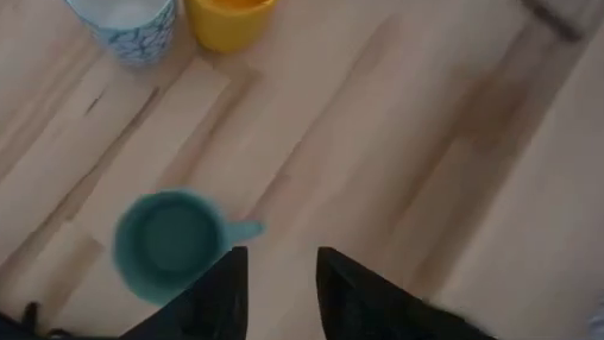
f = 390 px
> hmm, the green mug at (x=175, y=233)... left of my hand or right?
Left.
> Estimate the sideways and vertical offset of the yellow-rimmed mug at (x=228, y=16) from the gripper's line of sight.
Left: 3.0 cm, up: 8.9 cm.
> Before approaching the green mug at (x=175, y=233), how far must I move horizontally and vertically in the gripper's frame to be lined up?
Left: 8.8 cm, down: 10.3 cm.
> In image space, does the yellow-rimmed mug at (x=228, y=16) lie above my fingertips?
Yes.
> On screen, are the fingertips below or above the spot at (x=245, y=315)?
Above.
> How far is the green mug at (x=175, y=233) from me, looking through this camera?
37.9 cm.
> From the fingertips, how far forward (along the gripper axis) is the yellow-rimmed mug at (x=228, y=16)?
22.9 cm.
